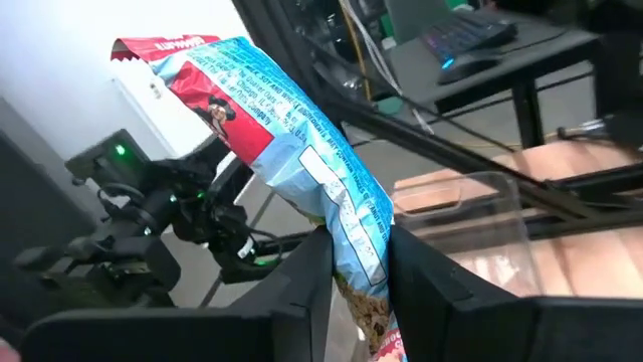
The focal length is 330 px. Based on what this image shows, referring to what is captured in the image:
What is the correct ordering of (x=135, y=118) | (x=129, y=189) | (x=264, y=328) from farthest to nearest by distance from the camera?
(x=135, y=118) > (x=129, y=189) > (x=264, y=328)

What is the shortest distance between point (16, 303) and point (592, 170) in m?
1.874

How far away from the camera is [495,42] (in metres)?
0.692

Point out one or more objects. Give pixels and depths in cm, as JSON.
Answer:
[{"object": "blue granola bar", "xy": [290, 160], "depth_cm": 9.6}]

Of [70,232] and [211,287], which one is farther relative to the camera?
[211,287]

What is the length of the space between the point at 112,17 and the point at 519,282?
291.5 cm

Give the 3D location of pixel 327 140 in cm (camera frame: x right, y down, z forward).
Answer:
(0.0, -1.3, 10.1)

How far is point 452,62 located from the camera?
67.7 cm

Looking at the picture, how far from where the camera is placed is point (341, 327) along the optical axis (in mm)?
365

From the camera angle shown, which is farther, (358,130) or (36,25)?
(36,25)

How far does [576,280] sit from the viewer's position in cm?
30.2

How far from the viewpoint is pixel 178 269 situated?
1.099 ft

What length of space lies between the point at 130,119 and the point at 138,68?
1.278 ft

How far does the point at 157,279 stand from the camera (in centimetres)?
31.7

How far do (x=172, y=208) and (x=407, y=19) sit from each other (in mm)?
2682

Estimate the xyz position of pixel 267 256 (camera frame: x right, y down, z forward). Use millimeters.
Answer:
(-95, 123, 530)

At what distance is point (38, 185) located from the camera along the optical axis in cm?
123.0

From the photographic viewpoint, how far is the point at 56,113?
2.463 meters
